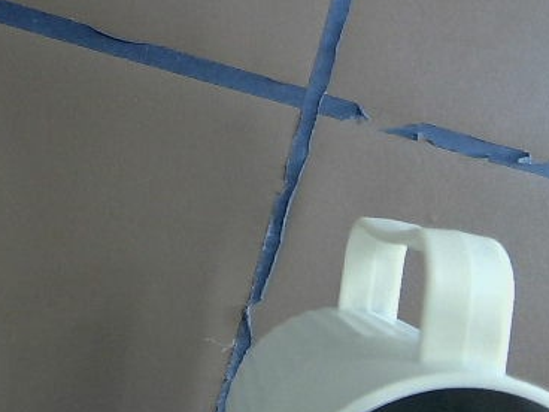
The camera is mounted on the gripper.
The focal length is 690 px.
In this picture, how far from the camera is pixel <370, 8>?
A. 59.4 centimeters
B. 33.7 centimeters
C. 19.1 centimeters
B. 33.7 centimeters
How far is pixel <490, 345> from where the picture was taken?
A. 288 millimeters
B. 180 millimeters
B. 180 millimeters
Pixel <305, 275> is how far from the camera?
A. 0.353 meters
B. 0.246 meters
A. 0.353 meters
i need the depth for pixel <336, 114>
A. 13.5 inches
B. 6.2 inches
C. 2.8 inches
A. 13.5 inches
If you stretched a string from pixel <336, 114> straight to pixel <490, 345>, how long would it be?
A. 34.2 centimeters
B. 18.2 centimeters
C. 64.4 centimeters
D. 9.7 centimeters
B. 18.2 centimeters
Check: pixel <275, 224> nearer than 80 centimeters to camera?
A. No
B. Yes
B. Yes
